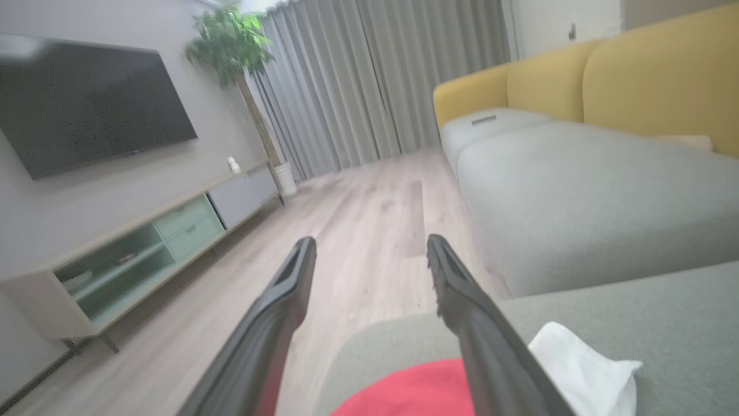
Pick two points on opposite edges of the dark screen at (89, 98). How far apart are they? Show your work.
True span ≈ 76.6 cm
Edge pixels: (75, 41), (105, 161)
Span in pixels = √((105 - 75)² + (161 - 41)²) = 124 px
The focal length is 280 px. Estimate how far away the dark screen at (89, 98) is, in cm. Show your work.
Depth = focal length · true span / span in pixels = 280 · 76.6 / 124 = 173.0 cm
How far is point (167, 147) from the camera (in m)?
2.233
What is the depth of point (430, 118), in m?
3.574
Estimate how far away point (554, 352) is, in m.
0.281
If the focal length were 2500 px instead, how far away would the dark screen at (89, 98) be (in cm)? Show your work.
Depth = focal length · true span / span in pixels = 2500 · 76.6 / 124 = 1544.4 cm
